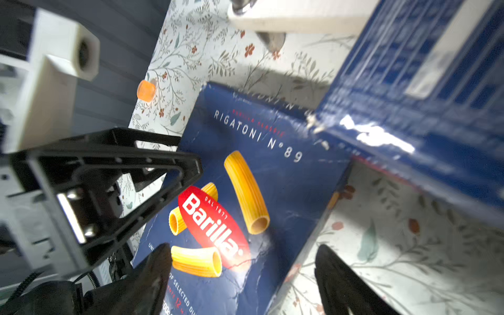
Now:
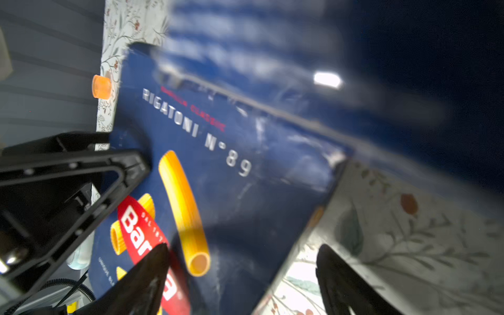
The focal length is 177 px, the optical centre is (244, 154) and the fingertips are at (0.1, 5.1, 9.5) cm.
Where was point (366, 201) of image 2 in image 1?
[383, 221]
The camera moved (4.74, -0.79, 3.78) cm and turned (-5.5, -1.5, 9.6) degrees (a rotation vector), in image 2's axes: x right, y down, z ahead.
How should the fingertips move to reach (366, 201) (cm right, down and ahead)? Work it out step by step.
Same point in image 1: (383, 221)
Lens distortion: small
Without the rotation = (383, 221) rotated by (5.5, 1.5, -9.6) degrees = (395, 179)
Disparity in x = 395 − 366 = 29 px
Pixels from centre = 395 − 244 = 151 px
Depth = (focal length × move right − pixels from centre × move ahead) / disparity = (177 × 4.74 − 151 × 3.78) / 29 = (838.98 − 570.78) / 29 = 268.2 / 29 = 9.2 cm
Right of the camera ≈ 6.4 cm
Down from the camera ≈ 2.3 cm
From the fingertips = (right, down, depth) − fingertips = (6.4, 2.3, 9.2) − (0.1, 5.1, 9.5) = (6.3, -2.8, -0.3) cm
Would closing now pinch that exact spot? no
